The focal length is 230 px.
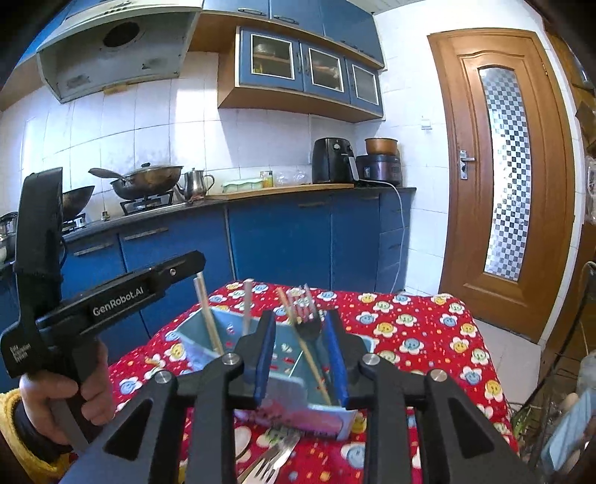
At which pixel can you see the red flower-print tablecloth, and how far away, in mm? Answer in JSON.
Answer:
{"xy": [410, 335], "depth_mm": 327}

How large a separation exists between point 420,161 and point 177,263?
1.562 meters

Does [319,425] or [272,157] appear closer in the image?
[319,425]

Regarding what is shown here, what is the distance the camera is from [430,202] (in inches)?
50.58

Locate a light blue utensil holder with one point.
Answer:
(294, 376)

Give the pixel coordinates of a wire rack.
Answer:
[555,411]

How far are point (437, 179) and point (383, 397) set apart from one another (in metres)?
1.527

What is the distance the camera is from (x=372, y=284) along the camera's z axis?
1.338m

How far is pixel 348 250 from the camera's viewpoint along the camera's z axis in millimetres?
1137

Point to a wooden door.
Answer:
[503,179]

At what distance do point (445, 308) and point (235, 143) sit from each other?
1256 millimetres

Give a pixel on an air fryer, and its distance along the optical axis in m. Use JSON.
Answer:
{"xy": [332, 160], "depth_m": 1.176}

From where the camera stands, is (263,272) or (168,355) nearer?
(168,355)

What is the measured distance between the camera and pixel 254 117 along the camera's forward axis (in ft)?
3.806

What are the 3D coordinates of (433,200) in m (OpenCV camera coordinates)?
(0.876, -0.381, 1.261)

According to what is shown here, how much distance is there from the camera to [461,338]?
0.294m

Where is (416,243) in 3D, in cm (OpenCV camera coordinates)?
(83.0, -11.0, 145.5)

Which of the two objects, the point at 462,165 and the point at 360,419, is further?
the point at 462,165

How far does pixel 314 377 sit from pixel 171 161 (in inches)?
47.17

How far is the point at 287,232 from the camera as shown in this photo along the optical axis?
2.945 feet

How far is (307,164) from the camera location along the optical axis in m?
1.441

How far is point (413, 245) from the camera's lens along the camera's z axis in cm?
147.8

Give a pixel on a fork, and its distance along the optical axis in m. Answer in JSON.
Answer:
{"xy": [307, 317], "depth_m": 0.207}
